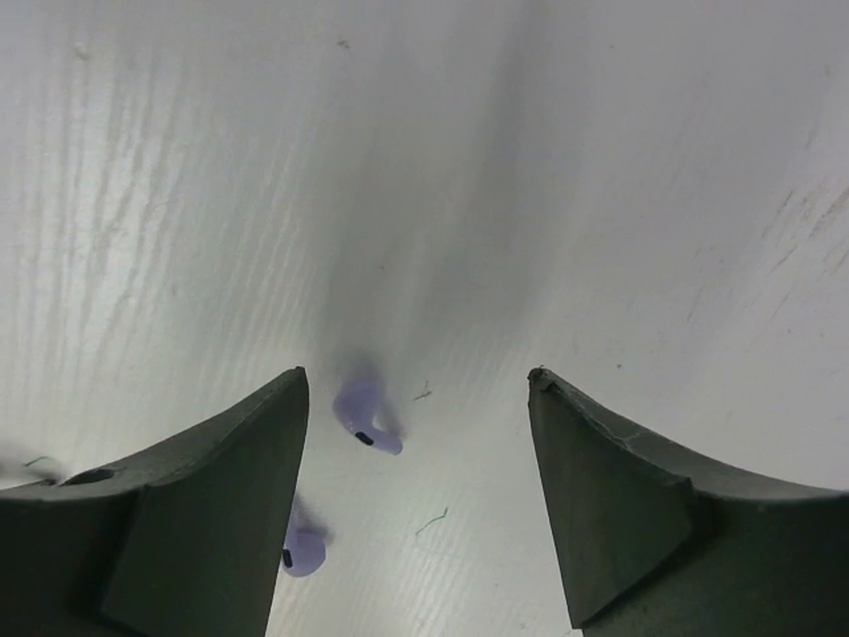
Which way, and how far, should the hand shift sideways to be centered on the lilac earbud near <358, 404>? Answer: 0.8 in to the left.
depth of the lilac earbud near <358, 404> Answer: 6.9 in.
